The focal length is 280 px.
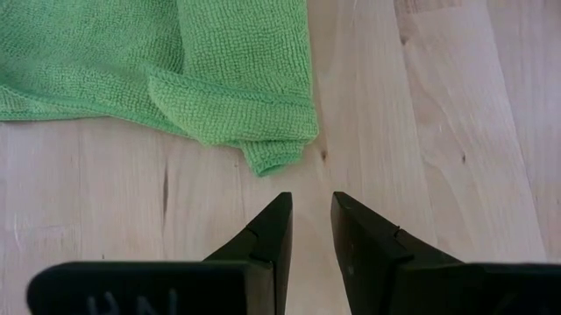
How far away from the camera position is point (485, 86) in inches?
5.65

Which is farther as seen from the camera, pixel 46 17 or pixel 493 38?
pixel 46 17

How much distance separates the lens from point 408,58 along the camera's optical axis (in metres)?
0.150

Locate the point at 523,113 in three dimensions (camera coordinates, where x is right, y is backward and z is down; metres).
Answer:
(0.120, -0.140, -0.024)

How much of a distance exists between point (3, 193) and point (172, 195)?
0.104 m

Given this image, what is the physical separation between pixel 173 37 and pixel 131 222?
0.104 m

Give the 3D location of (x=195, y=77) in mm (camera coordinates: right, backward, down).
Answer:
(-39, -126, -37)

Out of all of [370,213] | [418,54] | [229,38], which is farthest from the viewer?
[418,54]

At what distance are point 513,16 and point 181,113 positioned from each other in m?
0.175

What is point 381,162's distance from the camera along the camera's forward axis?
0.473 feet

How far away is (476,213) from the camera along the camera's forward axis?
136 mm

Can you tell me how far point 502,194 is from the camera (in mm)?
136

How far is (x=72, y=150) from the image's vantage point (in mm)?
164

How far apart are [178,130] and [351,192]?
9.6cm

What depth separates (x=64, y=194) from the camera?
0.161m

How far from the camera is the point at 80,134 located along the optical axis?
0.165 m

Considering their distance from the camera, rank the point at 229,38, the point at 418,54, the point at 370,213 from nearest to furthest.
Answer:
the point at 370,213
the point at 229,38
the point at 418,54

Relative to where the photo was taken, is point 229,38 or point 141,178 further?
point 141,178

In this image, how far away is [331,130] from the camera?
5.87 inches

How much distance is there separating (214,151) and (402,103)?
103 millimetres

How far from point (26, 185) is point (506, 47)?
27.6cm

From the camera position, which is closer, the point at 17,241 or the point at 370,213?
the point at 370,213

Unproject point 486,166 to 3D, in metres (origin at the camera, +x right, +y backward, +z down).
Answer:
(0.100, -0.139, 0.003)
